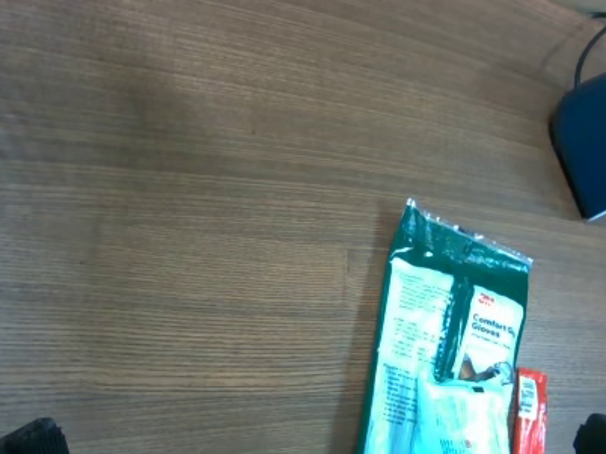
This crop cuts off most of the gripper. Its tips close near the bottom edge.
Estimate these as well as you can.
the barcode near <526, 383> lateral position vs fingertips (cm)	right: 16.4
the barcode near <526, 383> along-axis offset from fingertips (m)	0.244
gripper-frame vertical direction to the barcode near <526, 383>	down
